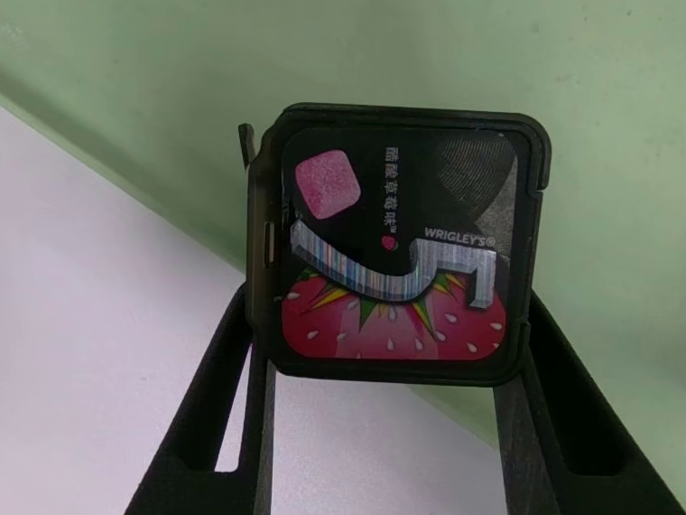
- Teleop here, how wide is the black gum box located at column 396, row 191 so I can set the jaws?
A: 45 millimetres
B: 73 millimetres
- A
